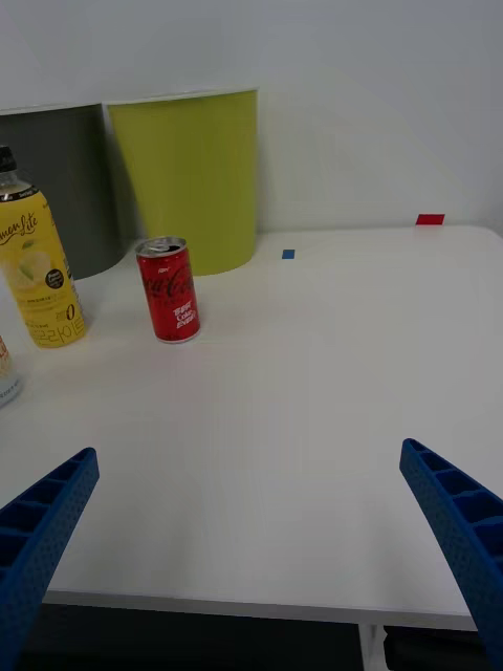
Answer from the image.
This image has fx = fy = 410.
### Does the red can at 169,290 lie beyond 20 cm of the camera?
yes

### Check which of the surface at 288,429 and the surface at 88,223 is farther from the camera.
surface at 88,223

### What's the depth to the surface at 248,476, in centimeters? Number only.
29.8

